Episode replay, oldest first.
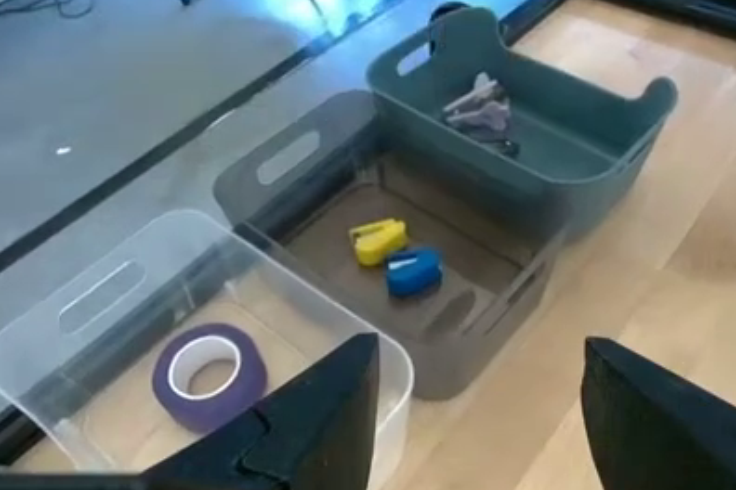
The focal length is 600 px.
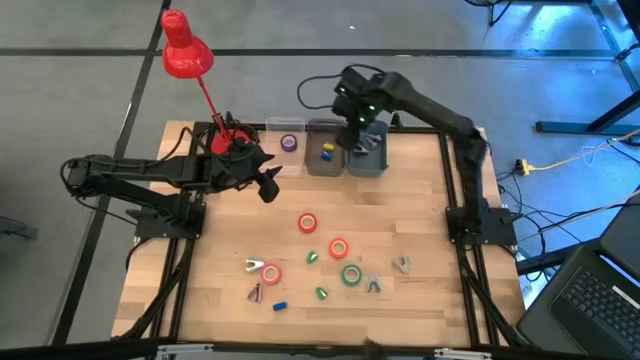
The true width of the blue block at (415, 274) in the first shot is 40 mm.
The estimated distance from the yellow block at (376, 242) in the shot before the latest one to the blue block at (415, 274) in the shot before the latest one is 40 mm.
